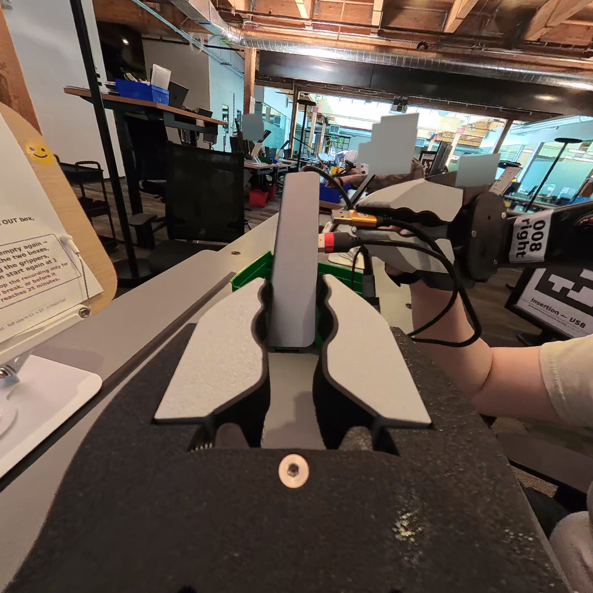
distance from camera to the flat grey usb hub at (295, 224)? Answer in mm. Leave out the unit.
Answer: 157
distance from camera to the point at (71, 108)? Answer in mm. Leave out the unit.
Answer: 3927
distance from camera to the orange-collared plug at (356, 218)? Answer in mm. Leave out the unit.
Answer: 169
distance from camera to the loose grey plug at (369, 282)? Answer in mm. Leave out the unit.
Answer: 221
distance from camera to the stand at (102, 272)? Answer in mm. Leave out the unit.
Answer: 330
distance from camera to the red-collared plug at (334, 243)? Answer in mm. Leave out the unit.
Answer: 156
